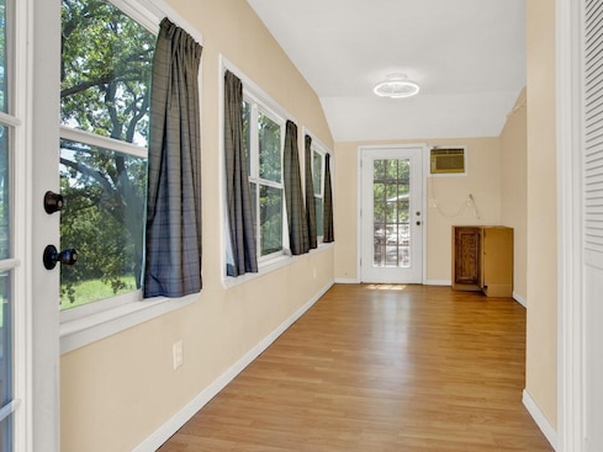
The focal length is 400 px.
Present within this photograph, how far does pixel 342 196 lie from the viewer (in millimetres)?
6283

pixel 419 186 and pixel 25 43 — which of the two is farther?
pixel 419 186

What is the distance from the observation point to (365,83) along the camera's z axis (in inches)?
175

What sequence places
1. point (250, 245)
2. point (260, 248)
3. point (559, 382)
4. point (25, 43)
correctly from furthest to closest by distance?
point (260, 248) > point (250, 245) > point (559, 382) > point (25, 43)

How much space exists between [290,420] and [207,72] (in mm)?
1934

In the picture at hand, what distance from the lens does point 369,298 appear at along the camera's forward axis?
4997 mm

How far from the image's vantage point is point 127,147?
5.79ft

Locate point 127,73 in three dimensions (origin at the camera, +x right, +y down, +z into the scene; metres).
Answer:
(-0.75, -0.66, 1.79)

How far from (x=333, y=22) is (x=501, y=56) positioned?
67.2 inches

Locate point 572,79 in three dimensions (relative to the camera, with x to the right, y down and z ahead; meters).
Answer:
(1.12, -0.61, 1.58)

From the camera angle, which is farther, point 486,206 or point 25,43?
point 486,206

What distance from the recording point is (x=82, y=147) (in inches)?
60.8

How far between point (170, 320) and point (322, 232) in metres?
3.75

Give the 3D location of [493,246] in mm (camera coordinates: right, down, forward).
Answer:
(2510, 274, 5020)

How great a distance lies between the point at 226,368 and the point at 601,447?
1926 mm

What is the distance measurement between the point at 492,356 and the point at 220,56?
2.78 metres

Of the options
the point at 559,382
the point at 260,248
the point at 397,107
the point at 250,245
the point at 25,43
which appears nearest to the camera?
the point at 25,43

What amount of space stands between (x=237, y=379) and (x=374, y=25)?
2.77 m

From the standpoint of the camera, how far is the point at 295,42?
11.3 ft

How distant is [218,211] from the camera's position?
95.0 inches

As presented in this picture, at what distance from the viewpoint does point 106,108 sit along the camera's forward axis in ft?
5.50

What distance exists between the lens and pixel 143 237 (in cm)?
186
